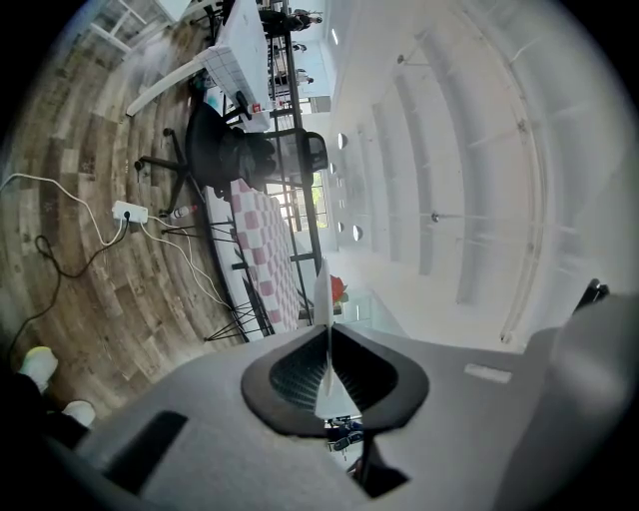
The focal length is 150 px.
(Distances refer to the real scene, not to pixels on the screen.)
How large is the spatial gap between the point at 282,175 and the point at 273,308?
99.4 centimetres

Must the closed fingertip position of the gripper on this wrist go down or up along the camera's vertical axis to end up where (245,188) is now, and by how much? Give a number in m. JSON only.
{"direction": "up", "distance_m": 0.382}

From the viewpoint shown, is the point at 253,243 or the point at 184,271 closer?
the point at 253,243

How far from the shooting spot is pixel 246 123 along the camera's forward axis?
2.851ft

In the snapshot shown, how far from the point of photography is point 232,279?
4.919 feet

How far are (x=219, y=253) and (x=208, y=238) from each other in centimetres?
18.5

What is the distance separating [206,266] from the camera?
4.027 feet

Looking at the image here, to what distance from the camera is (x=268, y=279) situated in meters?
0.80

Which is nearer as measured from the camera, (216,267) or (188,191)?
(188,191)

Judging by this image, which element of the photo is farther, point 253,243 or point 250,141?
point 250,141

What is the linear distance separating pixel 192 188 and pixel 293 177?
906 mm

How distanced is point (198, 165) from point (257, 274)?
717 mm

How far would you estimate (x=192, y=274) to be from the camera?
1.04m

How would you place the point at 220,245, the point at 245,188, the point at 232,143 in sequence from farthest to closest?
the point at 220,245 > the point at 232,143 > the point at 245,188

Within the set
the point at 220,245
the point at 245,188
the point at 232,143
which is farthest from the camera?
the point at 220,245

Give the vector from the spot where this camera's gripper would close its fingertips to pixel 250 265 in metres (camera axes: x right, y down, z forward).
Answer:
(-0.392, 0.013, 0.657)

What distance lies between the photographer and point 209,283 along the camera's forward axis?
1.24 meters

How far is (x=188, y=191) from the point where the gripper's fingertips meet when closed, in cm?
157.1

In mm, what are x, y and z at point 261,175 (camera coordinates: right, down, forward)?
(-473, -619, 1063)

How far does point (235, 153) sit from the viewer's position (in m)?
0.89

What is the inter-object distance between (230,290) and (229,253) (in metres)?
0.41

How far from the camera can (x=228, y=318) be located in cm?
141.4

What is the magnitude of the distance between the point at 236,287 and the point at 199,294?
0.47 m

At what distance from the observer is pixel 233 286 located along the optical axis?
58.87 inches

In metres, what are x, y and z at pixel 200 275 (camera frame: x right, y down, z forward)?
(-1.091, 0.202, 1.139)

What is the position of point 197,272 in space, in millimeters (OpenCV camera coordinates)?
(-1093, 171, 1105)
